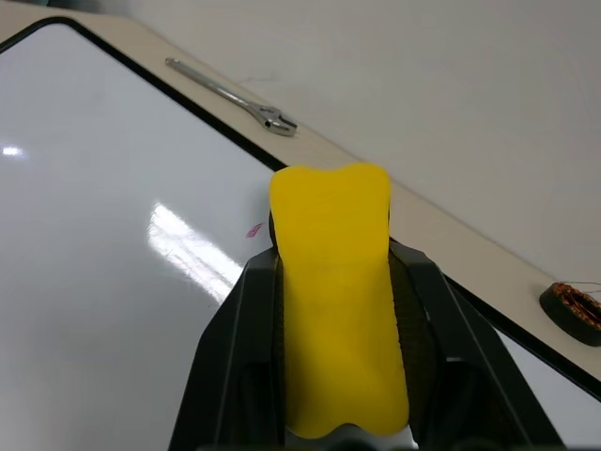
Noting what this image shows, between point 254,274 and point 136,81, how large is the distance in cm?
9.1

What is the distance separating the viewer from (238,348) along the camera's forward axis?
0.063 metres

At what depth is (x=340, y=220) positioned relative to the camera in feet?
0.321

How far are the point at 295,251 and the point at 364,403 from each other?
0.125 ft

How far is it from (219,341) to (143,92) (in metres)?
0.099

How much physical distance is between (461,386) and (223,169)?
0.090m

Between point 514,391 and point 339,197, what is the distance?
5.9 cm

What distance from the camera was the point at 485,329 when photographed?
6.7 cm

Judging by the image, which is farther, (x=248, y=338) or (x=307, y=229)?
(x=307, y=229)

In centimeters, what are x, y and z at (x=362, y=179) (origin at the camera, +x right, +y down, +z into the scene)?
(1.9, -1.3, 10.4)

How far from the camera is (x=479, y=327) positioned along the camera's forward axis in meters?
0.067

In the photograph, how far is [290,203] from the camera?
100 millimetres

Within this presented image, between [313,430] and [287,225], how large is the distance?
0.157ft

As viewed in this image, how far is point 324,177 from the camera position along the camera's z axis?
0.342 feet

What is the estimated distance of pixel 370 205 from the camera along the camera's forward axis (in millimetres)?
100

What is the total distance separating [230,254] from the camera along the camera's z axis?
0.358ft

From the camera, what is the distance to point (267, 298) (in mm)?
73

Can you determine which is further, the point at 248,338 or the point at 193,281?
the point at 193,281

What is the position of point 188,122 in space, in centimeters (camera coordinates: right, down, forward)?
(-3.7, -3.5, 12.6)

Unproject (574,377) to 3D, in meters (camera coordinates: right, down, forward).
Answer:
(0.079, 0.043, 0.104)

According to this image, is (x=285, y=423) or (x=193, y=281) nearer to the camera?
(x=285, y=423)
